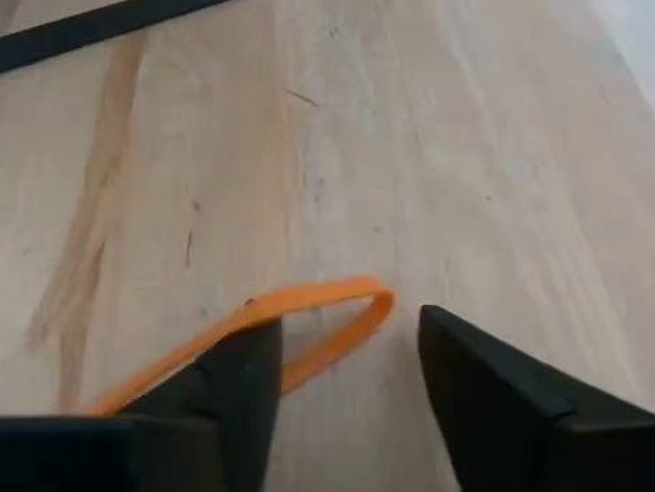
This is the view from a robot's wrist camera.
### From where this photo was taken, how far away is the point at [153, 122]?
11.8 centimetres

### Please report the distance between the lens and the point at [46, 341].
8.8 centimetres

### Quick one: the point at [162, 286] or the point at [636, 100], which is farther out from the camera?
the point at [636, 100]

